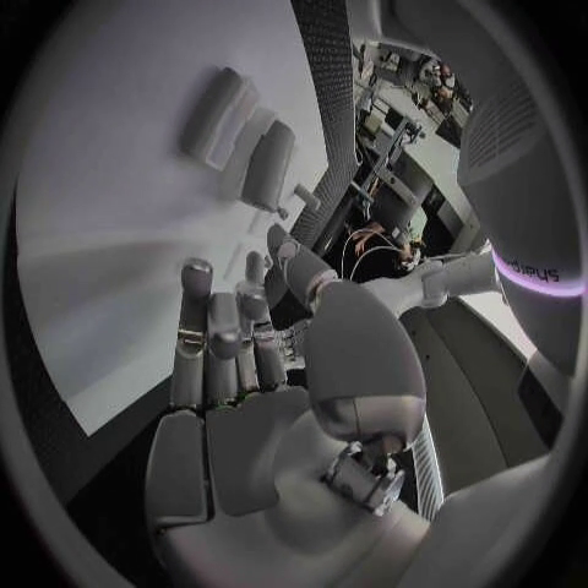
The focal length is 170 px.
**Depth ordering question: the spot at (x=303, y=139) in front of the spot at (x=233, y=194) relative to the camera?**
no

**Check which of the spot at (x=174, y=311) and the spot at (x=232, y=283) is farther from the camera.**
The spot at (x=232, y=283) lies farther out.

**So how much further back is the spot at (x=317, y=180) than the spot at (x=228, y=265), then?**
by 0.084 m

**Depth of the spot at (x=168, y=359) from the viewer?**
Close to 0.198 m.

